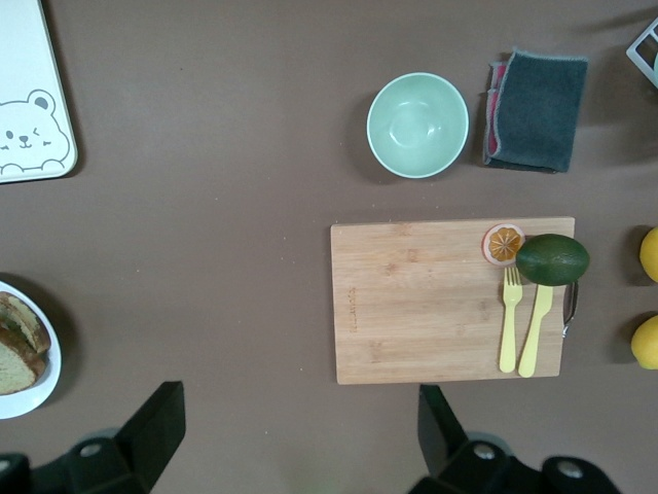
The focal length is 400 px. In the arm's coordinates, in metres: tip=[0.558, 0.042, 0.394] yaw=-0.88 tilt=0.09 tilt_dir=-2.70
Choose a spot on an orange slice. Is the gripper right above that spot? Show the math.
Orange slice: at (504, 241)
Spot straight below the gripper: (326, 234)
Error right in the picture ~ 0.239 m
Error up in the picture ~ -0.007 m
Picture right, in the arm's axes = (cos(yaw), sin(yaw)) = (cos(-0.88), sin(-0.88)) = (0.637, -0.771)
Picture up, in the arm's axes = (-sin(yaw), cos(yaw)) = (0.771, 0.637)
Move = error right * picture right + error up * picture up = 0.239 * (0.637, -0.771) + (-0.007) * (0.771, 0.637) = (0.147, -0.189) m
Goal = tip + move = (0.558, 0.042) + (0.147, -0.189) = (0.705, -0.147) m
Distance to move = sqrt(0.147**2 + (-0.189)**2) = 0.239 m
Lined up (within 0.02 m)? 0.239 >= 0.02, so no
